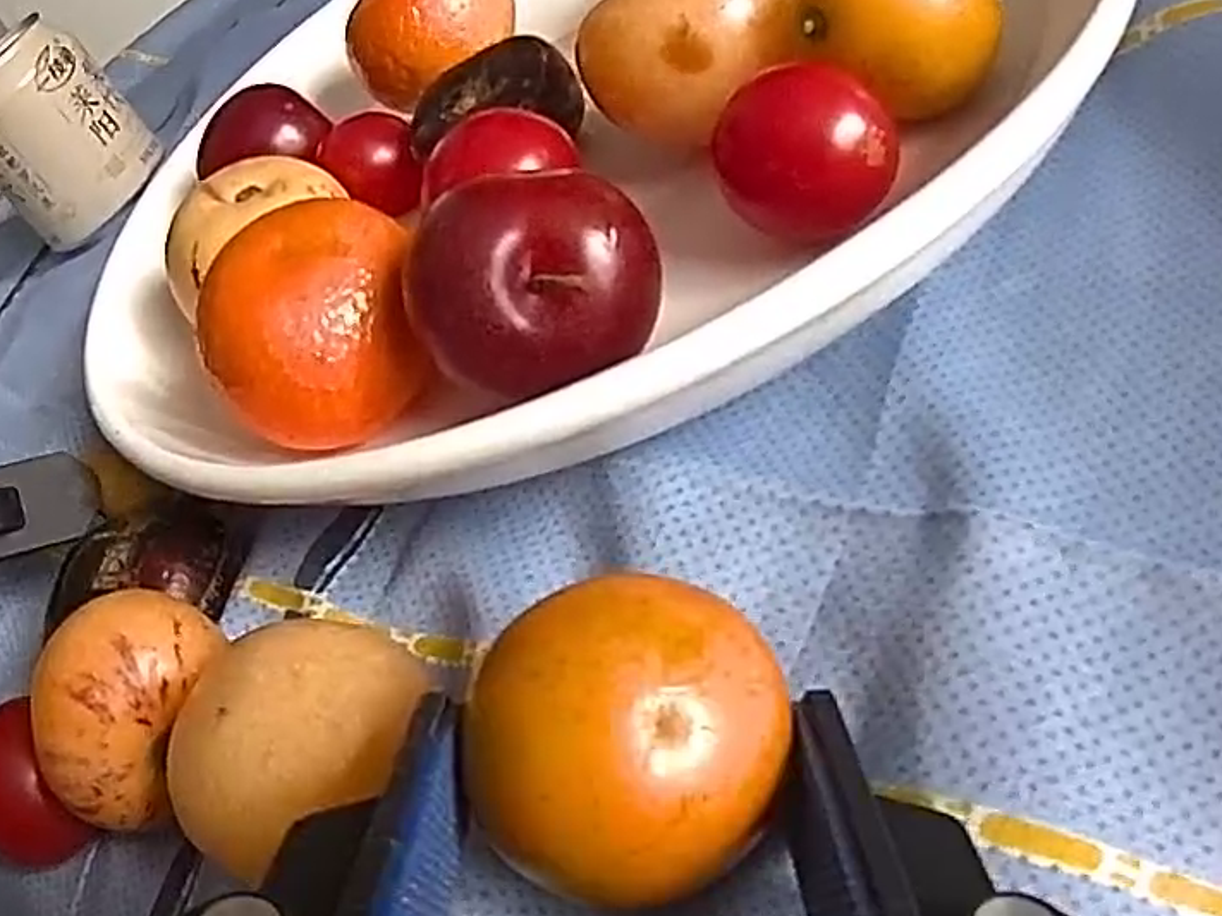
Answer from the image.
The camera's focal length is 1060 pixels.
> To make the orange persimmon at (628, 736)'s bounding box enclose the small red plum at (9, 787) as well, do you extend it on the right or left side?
left
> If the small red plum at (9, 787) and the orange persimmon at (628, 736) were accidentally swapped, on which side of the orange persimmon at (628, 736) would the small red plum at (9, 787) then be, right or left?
right
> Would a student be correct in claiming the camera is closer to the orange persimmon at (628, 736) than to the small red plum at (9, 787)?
yes
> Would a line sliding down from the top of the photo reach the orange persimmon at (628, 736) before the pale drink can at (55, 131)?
no
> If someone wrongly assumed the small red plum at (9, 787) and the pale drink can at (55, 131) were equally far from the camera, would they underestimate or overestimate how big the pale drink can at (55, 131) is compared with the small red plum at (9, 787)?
underestimate
